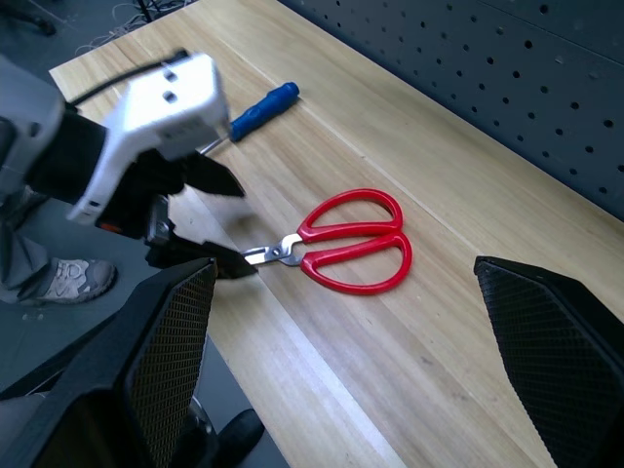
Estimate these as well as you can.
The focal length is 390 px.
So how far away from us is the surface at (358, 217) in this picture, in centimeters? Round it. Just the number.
31
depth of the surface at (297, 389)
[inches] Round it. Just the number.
10
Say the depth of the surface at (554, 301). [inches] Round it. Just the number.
3
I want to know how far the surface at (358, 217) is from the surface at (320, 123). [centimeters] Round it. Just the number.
12
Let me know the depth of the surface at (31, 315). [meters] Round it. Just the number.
1.08
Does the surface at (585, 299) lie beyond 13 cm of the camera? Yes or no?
no
